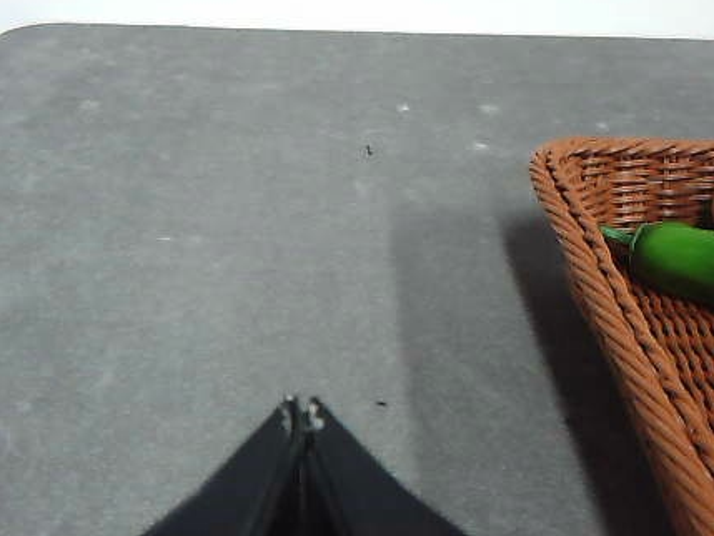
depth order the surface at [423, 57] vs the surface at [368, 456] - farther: the surface at [423, 57]
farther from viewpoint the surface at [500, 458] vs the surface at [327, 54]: the surface at [327, 54]
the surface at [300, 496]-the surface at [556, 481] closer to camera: the surface at [300, 496]
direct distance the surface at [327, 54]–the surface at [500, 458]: 49 cm
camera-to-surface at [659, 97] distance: 63 cm
